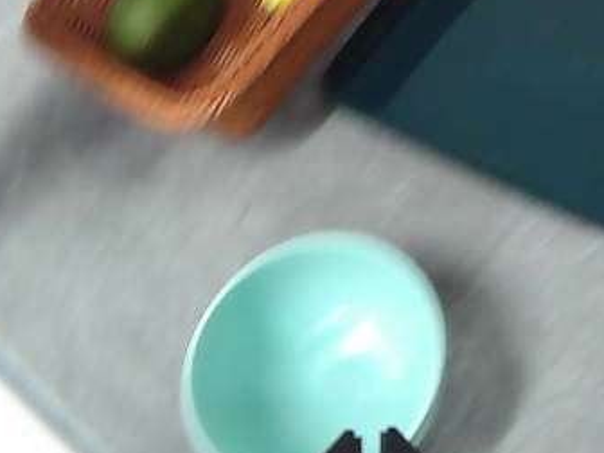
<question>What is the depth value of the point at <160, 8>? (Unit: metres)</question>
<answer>0.521 m</answer>
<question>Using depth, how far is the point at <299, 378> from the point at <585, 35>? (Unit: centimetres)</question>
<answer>24.2 cm</answer>
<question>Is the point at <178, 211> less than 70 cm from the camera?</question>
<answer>Yes</answer>
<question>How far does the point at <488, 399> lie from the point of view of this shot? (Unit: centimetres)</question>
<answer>36.5 cm</answer>
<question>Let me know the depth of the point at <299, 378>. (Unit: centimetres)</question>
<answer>40.3 cm</answer>
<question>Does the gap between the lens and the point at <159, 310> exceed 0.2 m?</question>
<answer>Yes</answer>
